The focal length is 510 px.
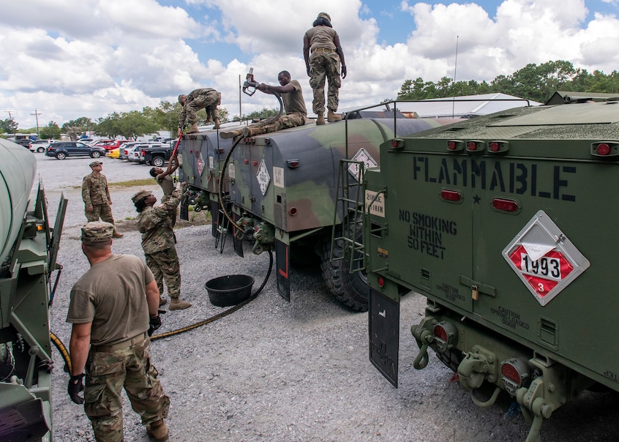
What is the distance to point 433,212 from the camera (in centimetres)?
357

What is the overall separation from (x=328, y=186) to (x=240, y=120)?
460cm

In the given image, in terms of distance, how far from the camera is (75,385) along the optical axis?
3452 millimetres

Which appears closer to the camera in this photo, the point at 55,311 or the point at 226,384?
the point at 226,384

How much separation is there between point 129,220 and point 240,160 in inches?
275

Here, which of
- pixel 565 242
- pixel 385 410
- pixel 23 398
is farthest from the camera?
pixel 385 410

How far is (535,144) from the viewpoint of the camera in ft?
8.94

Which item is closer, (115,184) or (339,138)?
(339,138)

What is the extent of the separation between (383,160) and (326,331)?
249cm

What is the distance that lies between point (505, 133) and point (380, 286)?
179cm

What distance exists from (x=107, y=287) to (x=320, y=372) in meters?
2.27

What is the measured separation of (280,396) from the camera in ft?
14.7

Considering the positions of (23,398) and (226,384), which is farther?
(226,384)

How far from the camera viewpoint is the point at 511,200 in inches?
115

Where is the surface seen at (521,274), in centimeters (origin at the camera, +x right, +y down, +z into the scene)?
(122, 31, 290)

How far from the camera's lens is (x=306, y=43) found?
24.6ft

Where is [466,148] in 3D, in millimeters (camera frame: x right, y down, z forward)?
(988, -454, 3170)

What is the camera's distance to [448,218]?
11.2ft

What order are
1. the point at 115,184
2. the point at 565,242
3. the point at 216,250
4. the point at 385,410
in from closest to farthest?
the point at 565,242 < the point at 385,410 < the point at 216,250 < the point at 115,184

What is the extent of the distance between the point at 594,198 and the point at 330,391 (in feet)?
9.48

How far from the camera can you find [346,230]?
18.3 feet

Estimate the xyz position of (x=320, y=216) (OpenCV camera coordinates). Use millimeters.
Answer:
(141, -49, 6164)

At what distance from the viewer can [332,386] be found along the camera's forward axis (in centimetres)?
458
